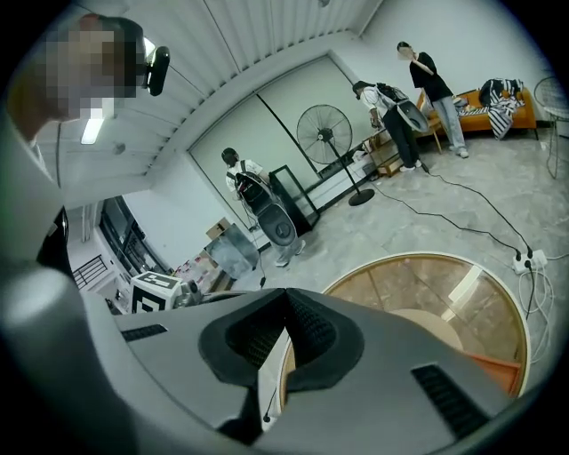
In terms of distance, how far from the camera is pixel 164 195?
2334 millimetres

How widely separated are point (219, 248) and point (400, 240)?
235.2cm

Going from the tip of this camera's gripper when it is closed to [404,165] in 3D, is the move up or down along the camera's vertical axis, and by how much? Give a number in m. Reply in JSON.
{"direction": "up", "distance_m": 0.937}

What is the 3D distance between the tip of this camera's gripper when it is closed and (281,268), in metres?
1.685

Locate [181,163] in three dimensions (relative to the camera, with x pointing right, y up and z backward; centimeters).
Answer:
(-206.7, 117.2, -215.3)

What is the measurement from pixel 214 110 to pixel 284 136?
1.392m

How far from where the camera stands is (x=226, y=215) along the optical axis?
2.500 meters

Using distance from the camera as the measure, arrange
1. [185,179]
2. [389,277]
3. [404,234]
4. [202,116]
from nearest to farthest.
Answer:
[389,277], [404,234], [202,116], [185,179]

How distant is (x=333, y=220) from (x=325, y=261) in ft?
2.572

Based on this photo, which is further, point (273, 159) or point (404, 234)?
point (273, 159)

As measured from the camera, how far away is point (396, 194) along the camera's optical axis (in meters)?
1.337

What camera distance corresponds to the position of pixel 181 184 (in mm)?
2281

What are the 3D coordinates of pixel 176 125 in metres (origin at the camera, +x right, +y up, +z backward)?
(-2.028, 1.803, -1.748)

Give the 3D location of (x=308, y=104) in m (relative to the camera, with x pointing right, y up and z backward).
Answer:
(0.429, 2.218, -2.017)

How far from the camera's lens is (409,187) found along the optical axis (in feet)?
4.071

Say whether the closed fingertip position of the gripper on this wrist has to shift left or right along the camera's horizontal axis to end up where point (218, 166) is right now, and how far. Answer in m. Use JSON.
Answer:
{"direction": "left", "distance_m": 1.323}

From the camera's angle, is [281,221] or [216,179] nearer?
[281,221]

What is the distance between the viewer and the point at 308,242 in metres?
1.838

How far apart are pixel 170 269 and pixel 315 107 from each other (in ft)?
15.596

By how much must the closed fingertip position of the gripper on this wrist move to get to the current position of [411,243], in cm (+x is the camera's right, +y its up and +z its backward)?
(92.3, -10.1, -66.2)

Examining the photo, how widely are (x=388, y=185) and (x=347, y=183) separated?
0.753m

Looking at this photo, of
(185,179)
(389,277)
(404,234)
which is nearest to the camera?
(389,277)

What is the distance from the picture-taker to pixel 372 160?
1.938 metres

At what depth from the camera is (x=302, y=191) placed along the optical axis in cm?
214.9

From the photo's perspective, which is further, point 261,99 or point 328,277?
point 261,99

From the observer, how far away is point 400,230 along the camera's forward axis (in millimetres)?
931

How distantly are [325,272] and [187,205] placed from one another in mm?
2845
